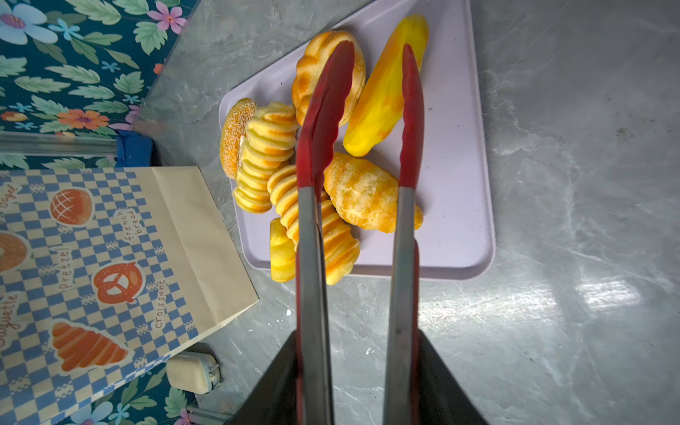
foreground pick, the point at (87, 239) vs the point at (403, 193) = the point at (403, 193)
the point at (486, 177) vs the point at (149, 214) nearer = the point at (486, 177)
distance between the point at (149, 214) and the point at (372, 275) = 35.6 cm
the point at (372, 275) z-depth = 28.0 cm
farther from camera (the point at (250, 223) vs the point at (470, 103)) = the point at (250, 223)
spatial distance the point at (403, 193) to the point at (486, 177) = 15.0 cm
